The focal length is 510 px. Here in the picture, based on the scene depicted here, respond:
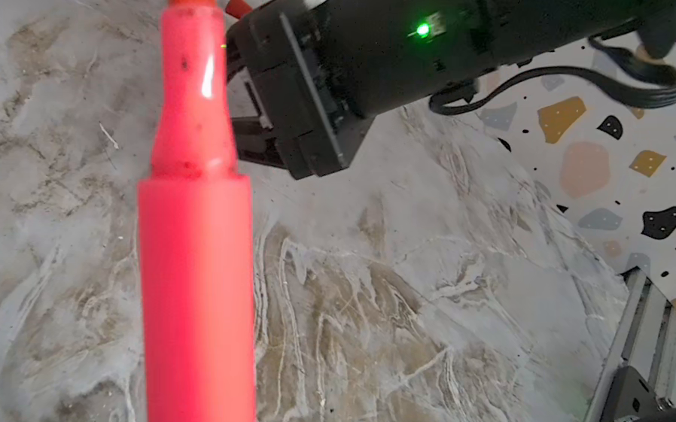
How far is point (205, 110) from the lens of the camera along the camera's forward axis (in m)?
0.061

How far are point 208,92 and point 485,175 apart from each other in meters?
0.534

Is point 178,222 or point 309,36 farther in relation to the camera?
point 309,36

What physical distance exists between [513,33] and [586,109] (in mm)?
534

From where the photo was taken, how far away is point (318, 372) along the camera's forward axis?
28.0cm

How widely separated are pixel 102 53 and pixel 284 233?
0.527 ft

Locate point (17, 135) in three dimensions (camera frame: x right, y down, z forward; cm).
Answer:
(-16.3, -3.6, 23.0)

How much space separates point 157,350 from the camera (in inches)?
2.30

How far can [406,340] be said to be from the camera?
344 mm

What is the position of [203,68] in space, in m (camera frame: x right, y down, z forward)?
(-0.017, -0.017, 0.061)

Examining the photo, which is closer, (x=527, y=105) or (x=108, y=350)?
(x=108, y=350)

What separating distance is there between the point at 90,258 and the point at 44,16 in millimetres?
166

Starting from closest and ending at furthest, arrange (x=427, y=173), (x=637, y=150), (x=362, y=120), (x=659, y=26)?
(x=659, y=26)
(x=362, y=120)
(x=427, y=173)
(x=637, y=150)

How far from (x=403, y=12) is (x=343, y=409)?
0.610 ft

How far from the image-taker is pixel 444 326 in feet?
1.243

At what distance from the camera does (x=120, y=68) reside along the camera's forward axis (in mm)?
307

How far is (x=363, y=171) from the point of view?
42.7cm

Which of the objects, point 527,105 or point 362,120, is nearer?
point 362,120

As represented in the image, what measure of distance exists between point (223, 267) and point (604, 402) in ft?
1.567

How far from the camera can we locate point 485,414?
0.354 meters

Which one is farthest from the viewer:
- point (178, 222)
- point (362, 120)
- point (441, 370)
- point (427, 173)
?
point (427, 173)

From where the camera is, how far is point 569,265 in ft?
1.878

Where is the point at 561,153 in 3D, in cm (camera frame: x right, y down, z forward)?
(25.5, -6.5, 70.1)
